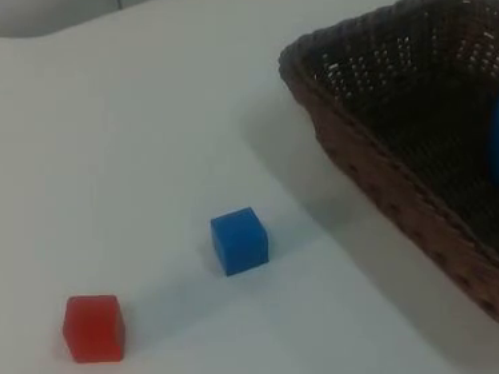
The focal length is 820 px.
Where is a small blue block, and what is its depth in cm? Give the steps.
Position in the image: (239, 234)
Opposite edges: (231, 214), (250, 268)
Apparent size = √((250 - 231)² + (268 - 214)²) = 57 px
Physical size ≈ 3.7 cm
Depth = focal length × physical size / apparent size = 820 × 3.7 / 57 = 53.2 cm
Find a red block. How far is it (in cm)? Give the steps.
Position in the image: (94, 325)
Opposite edges: (92, 297), (95, 361)
Apparent size = √((95 - 92)² + (361 - 297)²) = 64 px
Physical size ≈ 3.8 cm
Depth = focal length × physical size / apparent size = 820 × 3.8 / 64 = 48.7 cm
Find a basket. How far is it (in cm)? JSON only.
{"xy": [395, 84], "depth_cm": 61.9}
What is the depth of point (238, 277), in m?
0.526
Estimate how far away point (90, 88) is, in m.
0.659
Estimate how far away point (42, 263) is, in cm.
53.6
